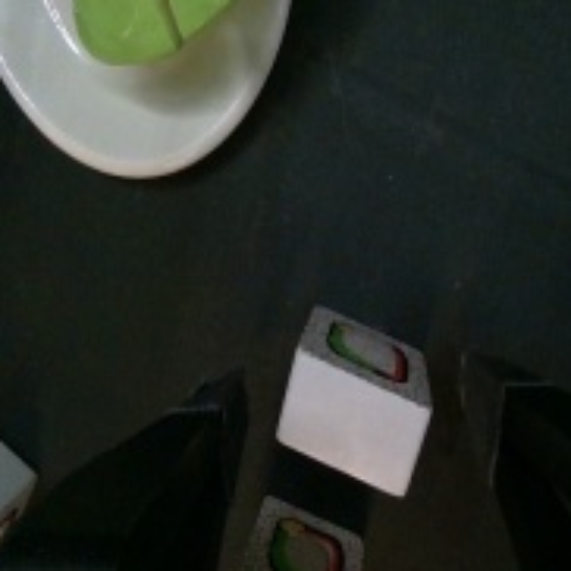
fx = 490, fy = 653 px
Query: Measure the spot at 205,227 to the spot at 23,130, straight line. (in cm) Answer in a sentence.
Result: The 3D distance between the spot at 205,227 and the spot at 23,130 comes to 6.5 cm.
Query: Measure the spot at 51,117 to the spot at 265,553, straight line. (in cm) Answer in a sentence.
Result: The 3D distance between the spot at 51,117 and the spot at 265,553 comes to 11.9 cm.
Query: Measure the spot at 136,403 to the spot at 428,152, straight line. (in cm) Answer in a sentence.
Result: The 3D distance between the spot at 136,403 and the spot at 428,152 comes to 11.8 cm.
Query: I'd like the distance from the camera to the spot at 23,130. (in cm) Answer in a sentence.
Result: The spot at 23,130 appears at a camera distance of 17.2 cm.
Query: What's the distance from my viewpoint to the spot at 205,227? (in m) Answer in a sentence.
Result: Seen from the camera, the spot at 205,227 lies at a depth of 0.162 m.
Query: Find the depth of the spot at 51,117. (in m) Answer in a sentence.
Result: The spot at 51,117 sits 0.156 m from the camera.
